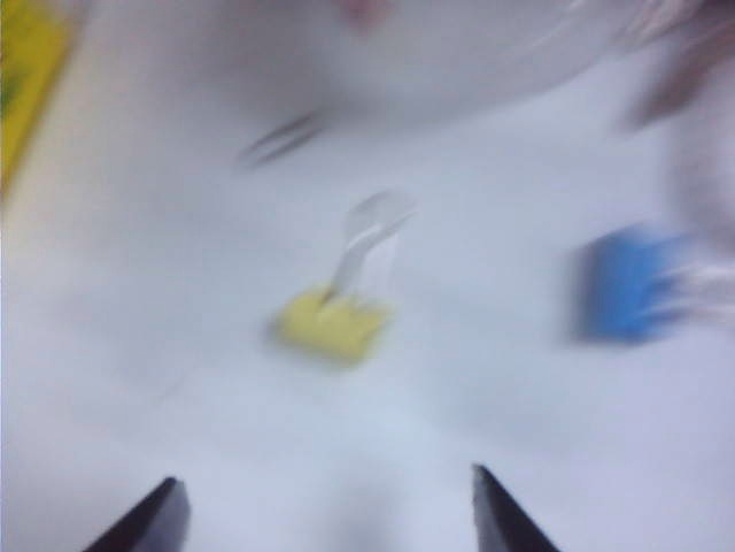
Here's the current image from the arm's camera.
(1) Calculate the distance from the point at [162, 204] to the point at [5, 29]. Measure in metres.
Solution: 0.066 m.
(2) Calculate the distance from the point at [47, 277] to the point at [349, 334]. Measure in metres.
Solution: 0.108 m.
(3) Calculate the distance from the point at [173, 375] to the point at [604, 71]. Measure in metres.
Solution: 0.152 m.
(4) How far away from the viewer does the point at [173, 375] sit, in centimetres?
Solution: 16.0 cm.
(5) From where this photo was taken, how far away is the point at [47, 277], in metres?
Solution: 0.177 m.
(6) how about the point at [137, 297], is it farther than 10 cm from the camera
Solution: Yep.
